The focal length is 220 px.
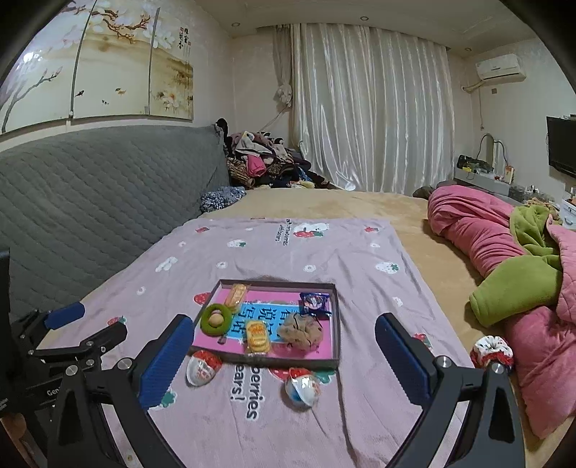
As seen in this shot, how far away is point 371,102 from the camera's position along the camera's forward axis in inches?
80.57

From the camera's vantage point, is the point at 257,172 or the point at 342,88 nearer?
the point at 257,172

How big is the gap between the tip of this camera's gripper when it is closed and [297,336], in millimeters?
272

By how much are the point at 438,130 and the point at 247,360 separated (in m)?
3.22

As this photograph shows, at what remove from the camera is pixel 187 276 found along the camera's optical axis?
2.070ft

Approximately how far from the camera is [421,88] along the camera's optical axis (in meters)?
1.83

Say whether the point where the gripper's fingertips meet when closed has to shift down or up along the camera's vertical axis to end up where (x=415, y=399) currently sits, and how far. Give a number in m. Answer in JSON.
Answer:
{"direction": "down", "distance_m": 0.021}

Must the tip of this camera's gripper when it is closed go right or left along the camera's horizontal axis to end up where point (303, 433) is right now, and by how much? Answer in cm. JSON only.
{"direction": "right", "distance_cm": 2.4}

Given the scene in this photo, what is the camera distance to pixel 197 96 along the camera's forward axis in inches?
59.81

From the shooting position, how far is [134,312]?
47.1 centimetres

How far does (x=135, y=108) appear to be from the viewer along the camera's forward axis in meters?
0.87

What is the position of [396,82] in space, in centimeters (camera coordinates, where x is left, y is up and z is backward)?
(-135.8, 207.0, -186.1)

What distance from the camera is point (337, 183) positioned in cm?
236.0

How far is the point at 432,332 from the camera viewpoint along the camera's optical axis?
15.14 inches

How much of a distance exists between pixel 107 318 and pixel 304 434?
0.55 metres

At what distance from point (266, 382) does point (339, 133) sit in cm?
256.1

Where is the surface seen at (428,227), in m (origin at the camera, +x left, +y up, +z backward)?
(-0.700, 0.119, -0.925)

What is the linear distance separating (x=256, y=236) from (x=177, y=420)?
2.302 feet

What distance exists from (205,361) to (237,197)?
1.29m

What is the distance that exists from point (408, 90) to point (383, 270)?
271.7 centimetres

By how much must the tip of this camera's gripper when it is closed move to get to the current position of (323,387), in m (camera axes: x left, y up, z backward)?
(-0.062, -0.193, -0.192)

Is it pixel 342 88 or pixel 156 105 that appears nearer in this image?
pixel 156 105

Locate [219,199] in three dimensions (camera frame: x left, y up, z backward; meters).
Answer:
(0.412, 0.324, -1.308)

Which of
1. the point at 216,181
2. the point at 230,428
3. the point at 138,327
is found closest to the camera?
the point at 230,428

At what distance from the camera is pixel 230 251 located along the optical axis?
29.54 inches

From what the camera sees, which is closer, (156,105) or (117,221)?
(117,221)

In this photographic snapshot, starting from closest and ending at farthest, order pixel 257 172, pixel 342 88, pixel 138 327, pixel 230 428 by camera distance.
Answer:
pixel 230 428 → pixel 138 327 → pixel 257 172 → pixel 342 88
